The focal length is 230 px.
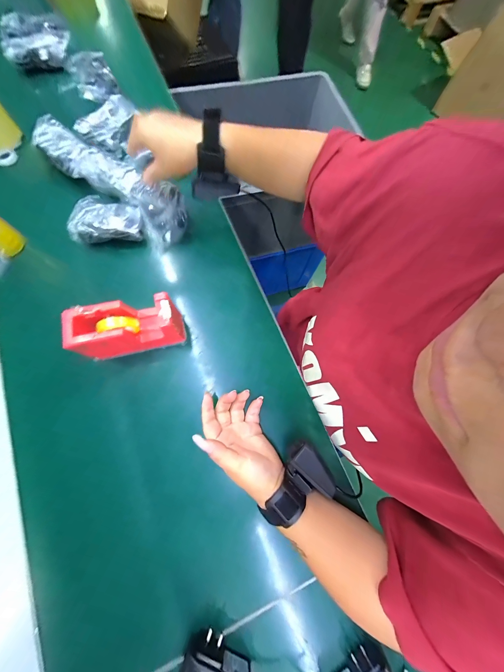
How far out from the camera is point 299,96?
2.369 ft

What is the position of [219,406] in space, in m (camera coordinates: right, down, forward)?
(-0.042, 0.092, 0.297)

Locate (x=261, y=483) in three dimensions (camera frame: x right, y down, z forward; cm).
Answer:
(1.1, 15.9, 24.6)

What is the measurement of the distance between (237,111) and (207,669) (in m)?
1.203

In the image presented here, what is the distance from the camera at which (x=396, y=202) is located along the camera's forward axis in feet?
0.611

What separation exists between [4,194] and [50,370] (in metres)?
0.389

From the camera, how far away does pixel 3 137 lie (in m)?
0.424

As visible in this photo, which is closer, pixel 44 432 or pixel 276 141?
pixel 276 141

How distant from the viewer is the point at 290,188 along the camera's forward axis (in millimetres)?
347

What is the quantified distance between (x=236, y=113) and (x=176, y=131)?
2.215ft

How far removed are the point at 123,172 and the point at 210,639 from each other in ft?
2.187

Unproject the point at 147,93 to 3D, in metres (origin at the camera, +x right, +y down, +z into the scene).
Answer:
(-0.385, -0.890, 0.837)

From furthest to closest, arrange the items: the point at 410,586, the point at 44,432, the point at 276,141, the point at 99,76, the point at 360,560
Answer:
the point at 99,76, the point at 44,432, the point at 276,141, the point at 360,560, the point at 410,586

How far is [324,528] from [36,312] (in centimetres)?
53.3

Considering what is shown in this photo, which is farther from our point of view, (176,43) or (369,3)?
(369,3)

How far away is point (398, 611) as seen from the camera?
21.0 centimetres

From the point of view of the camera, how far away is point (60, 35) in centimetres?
50.7

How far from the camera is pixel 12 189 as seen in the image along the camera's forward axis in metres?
0.464

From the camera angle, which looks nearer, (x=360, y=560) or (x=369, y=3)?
(x=360, y=560)

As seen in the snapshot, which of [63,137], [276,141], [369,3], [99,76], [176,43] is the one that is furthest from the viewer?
[369,3]

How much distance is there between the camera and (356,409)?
254 mm

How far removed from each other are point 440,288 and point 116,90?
687mm

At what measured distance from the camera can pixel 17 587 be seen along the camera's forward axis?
280 millimetres
